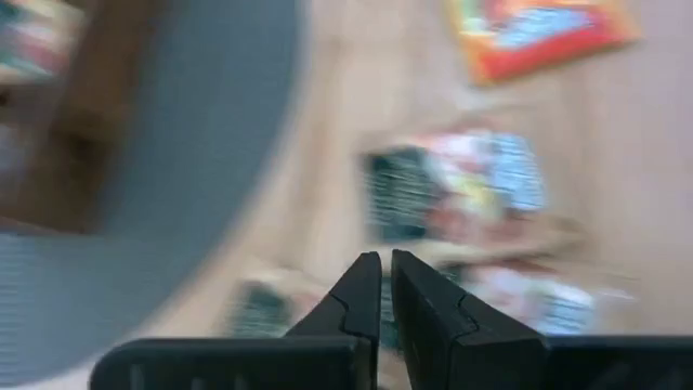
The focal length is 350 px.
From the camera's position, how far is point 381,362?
0.122 metres

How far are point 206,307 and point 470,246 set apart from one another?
0.118 metres

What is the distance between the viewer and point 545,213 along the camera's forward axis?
0.420 ft

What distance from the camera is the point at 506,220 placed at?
132 mm

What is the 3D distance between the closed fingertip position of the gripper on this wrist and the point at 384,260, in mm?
31

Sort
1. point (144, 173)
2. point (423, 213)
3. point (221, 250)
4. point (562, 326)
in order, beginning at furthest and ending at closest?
point (144, 173)
point (221, 250)
point (423, 213)
point (562, 326)

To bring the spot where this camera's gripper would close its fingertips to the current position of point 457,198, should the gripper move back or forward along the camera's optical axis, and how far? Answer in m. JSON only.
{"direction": "forward", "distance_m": 0.031}

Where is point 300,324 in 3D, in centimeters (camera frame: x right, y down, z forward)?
(-0.9, 2.3, 6.3)

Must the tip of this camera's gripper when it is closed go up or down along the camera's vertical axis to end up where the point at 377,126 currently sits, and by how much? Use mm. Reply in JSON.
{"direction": "up", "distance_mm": 53}

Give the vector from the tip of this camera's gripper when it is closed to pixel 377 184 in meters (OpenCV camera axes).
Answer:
(0.002, -0.025, 0.045)

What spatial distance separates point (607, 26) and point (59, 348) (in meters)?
0.298

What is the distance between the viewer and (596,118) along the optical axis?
0.441ft

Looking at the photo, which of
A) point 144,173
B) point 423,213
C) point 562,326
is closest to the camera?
point 562,326

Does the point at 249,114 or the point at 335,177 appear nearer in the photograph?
the point at 335,177

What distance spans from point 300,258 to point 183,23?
0.654 feet

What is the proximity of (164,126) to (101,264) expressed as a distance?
0.285 feet

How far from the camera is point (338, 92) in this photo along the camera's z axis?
180mm

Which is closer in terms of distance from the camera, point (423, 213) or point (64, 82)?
point (423, 213)

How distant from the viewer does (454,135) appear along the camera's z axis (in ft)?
0.496

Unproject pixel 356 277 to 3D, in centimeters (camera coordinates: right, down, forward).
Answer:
(0.2, 1.9, 8.3)

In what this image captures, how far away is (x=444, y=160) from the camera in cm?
14.9

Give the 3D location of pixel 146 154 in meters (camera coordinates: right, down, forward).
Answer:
(-0.122, -0.026, 0.210)

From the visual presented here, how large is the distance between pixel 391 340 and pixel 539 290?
53 millimetres

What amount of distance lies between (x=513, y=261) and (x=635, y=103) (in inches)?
3.05

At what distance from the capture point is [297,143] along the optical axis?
0.177 meters

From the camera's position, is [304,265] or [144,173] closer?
[304,265]

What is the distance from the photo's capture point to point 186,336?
0.532 ft
